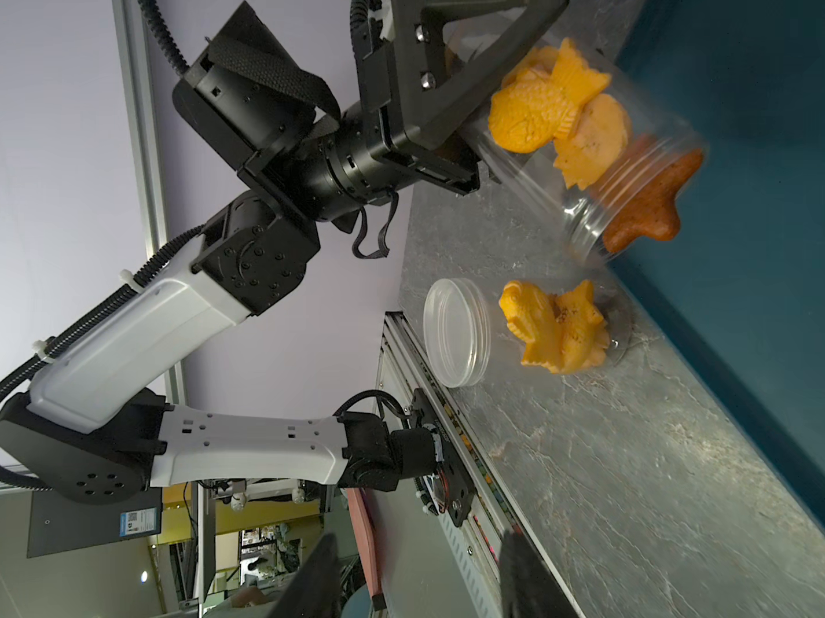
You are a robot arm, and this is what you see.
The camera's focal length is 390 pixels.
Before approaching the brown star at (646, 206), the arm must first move 3.6 in right and 2.4 in up.
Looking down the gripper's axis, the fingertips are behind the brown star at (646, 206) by 3.9 in.
